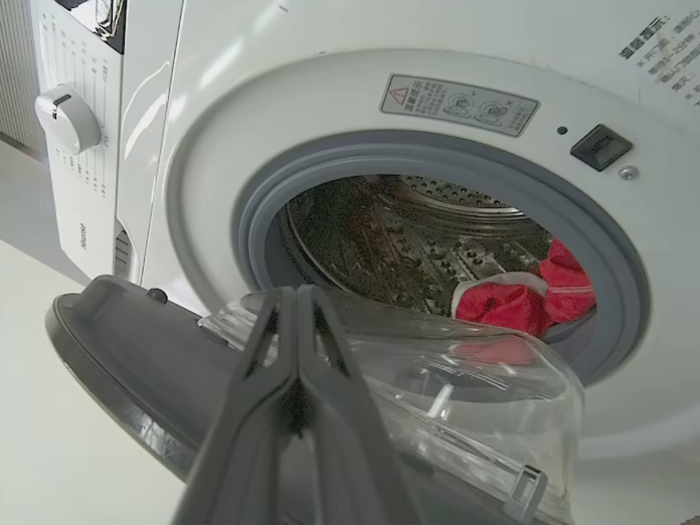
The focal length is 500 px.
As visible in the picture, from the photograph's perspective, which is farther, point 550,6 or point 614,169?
point 614,169

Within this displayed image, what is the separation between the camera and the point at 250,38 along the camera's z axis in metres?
0.27

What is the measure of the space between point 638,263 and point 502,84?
0.14 m

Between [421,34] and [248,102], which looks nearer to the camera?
[421,34]

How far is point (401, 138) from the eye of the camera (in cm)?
31.0

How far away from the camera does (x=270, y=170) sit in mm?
359

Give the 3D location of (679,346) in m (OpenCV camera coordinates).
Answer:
(0.225, 0.058, 0.372)

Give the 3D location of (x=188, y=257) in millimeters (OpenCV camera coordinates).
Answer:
(-158, -4, 469)

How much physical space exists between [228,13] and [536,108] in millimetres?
169

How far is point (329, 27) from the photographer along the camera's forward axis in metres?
0.25

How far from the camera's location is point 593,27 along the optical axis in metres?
0.22

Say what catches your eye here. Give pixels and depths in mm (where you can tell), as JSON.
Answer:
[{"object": "grey rubber gasket", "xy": [255, 201], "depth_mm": 388}, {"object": "crumpled red clothes", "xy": [514, 304]}]

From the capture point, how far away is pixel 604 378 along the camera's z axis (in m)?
0.42

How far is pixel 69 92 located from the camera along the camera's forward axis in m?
0.35

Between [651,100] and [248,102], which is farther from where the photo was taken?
[248,102]

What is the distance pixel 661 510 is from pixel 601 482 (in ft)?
0.22

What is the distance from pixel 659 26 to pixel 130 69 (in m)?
0.29

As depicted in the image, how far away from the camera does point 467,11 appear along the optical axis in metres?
0.23
